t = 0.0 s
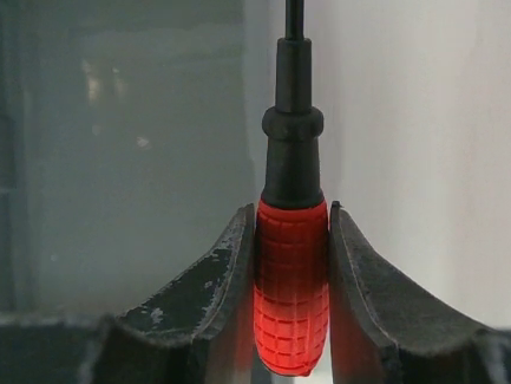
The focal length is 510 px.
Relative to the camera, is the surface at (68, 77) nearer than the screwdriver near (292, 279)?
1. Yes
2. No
2.

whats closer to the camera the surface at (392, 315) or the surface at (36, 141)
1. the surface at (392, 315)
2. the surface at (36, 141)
1.

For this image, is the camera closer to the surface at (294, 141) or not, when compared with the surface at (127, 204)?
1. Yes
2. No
1.

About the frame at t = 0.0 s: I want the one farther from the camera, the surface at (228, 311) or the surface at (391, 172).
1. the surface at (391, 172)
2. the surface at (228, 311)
1.

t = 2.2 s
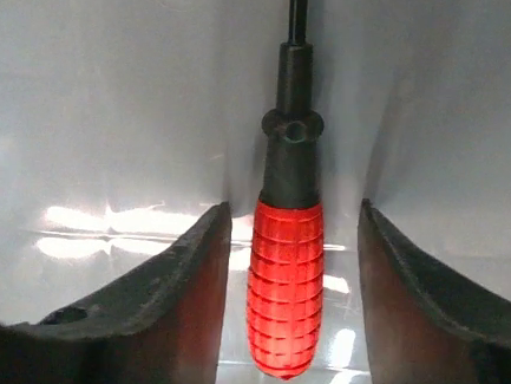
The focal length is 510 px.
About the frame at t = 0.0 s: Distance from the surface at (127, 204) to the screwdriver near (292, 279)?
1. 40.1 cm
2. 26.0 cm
1.

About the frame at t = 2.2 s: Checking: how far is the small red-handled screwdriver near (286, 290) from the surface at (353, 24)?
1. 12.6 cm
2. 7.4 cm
2.

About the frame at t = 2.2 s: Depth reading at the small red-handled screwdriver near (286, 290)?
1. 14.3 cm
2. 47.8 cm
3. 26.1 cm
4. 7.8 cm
1.

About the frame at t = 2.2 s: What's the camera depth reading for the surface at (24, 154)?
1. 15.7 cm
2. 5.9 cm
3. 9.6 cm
1.

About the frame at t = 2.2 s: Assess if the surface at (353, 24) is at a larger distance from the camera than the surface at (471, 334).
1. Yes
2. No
1.

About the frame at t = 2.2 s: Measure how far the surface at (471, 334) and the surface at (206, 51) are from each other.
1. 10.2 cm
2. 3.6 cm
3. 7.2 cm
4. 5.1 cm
1.

